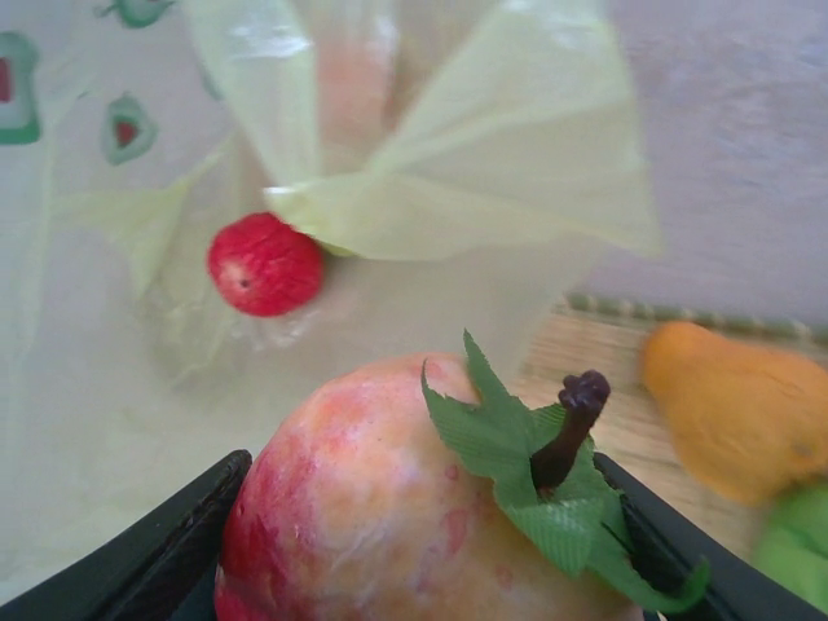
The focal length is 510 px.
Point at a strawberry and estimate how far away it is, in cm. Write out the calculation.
Pixel: (265, 263)
Edges: (215, 236), (313, 298)
Size in pixels = √((313 - 215)² + (298 - 236)²) = 116 px
Physical size ≈ 7.2 cm
Depth = focal length × physical size / size in pixels = 510 × 7.2 / 116 = 31.7 cm
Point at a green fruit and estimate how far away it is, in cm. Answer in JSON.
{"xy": [796, 550], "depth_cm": 17.6}
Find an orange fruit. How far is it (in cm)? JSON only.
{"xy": [739, 406], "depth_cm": 19.0}
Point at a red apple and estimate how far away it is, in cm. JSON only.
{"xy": [375, 505], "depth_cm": 6.2}
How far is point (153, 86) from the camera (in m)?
0.49
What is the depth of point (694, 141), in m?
0.30
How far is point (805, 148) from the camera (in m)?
0.28
